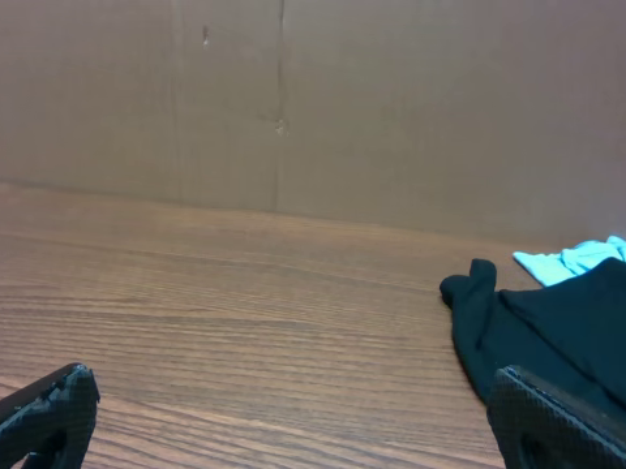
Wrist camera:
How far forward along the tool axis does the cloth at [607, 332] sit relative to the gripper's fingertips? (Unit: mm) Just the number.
255

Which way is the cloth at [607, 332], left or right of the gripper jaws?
right

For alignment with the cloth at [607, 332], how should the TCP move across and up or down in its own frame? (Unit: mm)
right by 299 and down by 182

